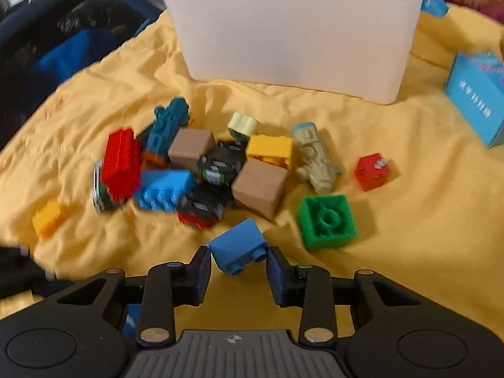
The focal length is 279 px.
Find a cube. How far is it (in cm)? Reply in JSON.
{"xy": [372, 170], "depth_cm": 19.1}
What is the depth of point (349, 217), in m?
0.17
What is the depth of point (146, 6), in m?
0.66
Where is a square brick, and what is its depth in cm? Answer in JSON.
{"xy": [327, 223], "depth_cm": 17.6}
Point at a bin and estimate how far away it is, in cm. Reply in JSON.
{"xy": [290, 19], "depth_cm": 21.2}
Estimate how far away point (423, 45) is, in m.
0.29
